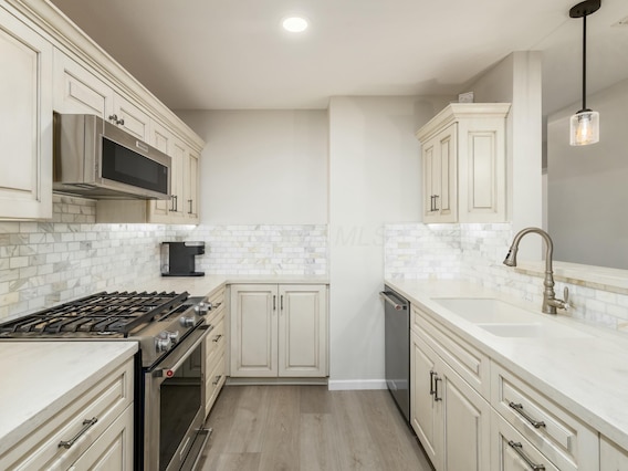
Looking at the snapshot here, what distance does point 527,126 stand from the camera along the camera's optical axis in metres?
2.34

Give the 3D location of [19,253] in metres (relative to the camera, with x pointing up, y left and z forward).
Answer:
(-0.09, 1.40, 1.65)

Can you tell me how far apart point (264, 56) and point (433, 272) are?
224cm

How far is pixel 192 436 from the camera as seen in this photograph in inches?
78.5

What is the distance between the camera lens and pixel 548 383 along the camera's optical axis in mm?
995

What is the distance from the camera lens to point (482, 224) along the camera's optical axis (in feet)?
8.87

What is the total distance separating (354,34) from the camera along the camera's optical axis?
2.12 m

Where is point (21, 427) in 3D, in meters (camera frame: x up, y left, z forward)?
(-0.45, 0.69, 0.82)

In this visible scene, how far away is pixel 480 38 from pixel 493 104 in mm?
440

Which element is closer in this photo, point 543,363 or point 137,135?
point 543,363

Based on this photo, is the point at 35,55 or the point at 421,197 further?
the point at 421,197

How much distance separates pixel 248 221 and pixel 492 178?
87.5 inches

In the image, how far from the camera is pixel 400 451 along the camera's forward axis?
87.0 inches

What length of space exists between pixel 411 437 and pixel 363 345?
88 cm

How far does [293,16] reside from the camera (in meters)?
1.94

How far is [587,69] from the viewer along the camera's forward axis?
2.61m

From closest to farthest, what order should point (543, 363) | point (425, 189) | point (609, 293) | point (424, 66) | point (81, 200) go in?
point (543, 363)
point (609, 293)
point (81, 200)
point (424, 66)
point (425, 189)

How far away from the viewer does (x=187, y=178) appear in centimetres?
308

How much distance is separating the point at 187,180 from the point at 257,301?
124 cm

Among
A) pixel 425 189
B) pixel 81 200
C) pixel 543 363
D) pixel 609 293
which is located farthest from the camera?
pixel 425 189

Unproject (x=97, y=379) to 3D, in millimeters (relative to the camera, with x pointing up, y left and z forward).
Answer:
(-474, 709, 1137)

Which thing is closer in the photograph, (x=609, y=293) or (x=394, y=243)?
(x=609, y=293)

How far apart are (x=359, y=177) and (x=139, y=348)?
89.2 inches
